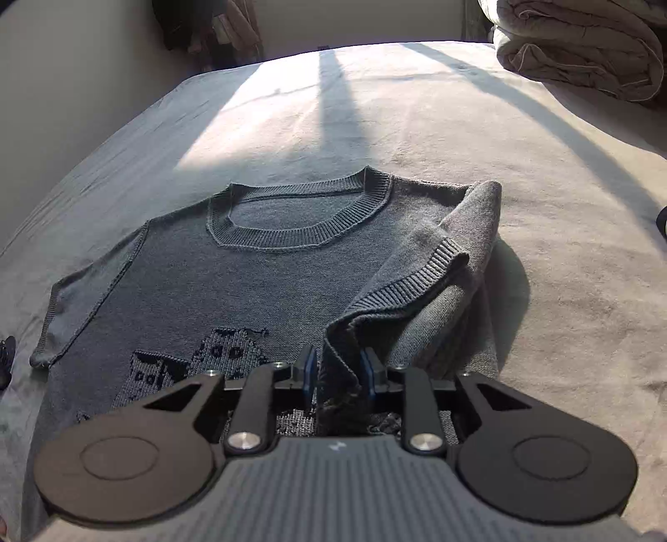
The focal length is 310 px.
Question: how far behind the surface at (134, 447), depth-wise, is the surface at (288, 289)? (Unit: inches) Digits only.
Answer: 6.9

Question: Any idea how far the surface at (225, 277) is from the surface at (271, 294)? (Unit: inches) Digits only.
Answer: 1.9

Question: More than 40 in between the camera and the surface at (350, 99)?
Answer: no

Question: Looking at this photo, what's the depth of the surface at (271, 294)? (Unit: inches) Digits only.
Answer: 8.8

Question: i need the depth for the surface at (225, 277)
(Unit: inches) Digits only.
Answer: 9.6

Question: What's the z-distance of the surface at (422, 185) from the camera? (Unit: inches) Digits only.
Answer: 10.7

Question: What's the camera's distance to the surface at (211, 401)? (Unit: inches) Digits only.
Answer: 3.0

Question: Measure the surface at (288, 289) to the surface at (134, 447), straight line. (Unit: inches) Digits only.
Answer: 7.0

